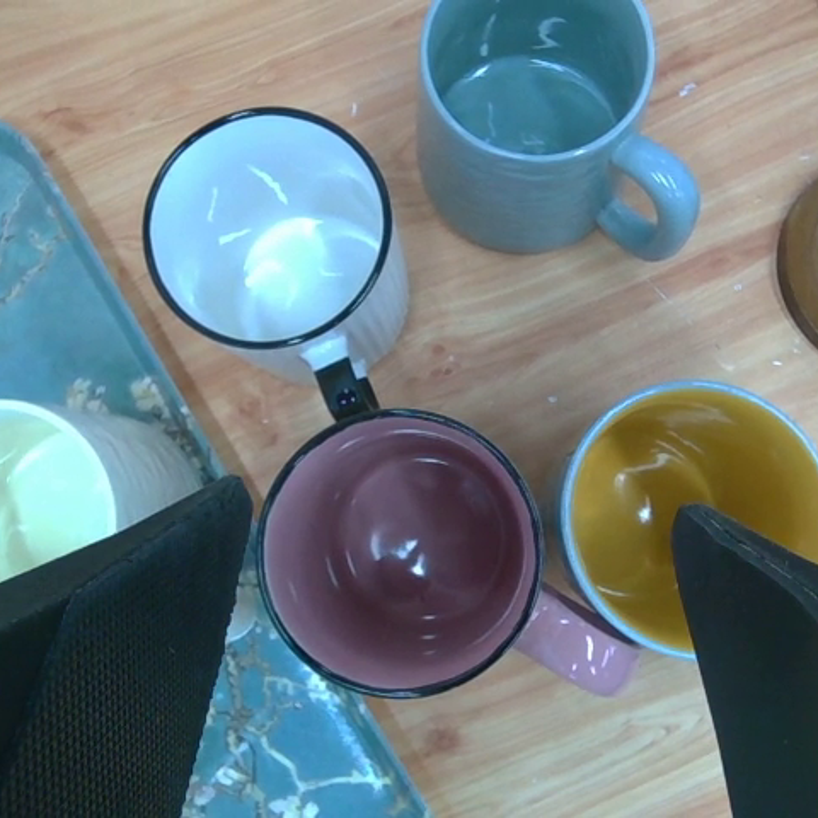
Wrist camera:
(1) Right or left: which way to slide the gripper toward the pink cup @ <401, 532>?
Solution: To bring the tool in line with the pink cup @ <401, 532>, nudge it left.
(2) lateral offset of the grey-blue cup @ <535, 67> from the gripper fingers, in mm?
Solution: The sideways correction needed to align the end effector with the grey-blue cup @ <535, 67> is 32 mm right.
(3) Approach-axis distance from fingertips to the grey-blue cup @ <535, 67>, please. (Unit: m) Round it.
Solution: The grey-blue cup @ <535, 67> lies ahead of the gripper tips, along the gripper axis, by 0.28 m.
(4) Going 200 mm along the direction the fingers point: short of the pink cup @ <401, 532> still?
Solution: no
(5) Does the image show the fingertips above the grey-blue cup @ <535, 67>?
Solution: No.
